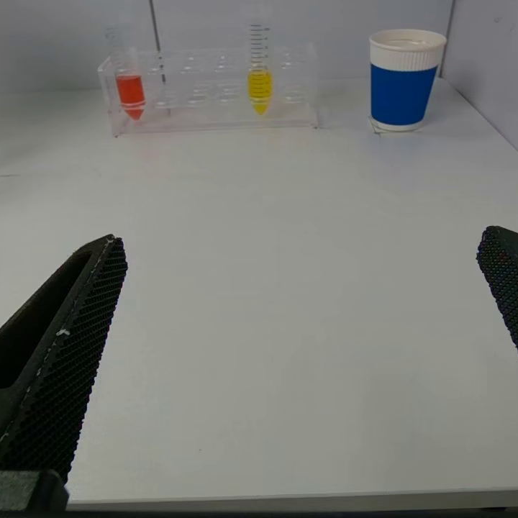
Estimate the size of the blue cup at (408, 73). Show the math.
Physical span ≈ 10.8 cm
Opposite edges: (408, 29), (408, 130)
Apparent span = 130 - 29 = 101 px
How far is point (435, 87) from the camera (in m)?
0.626
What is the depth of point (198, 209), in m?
0.404
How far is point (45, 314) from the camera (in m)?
0.095
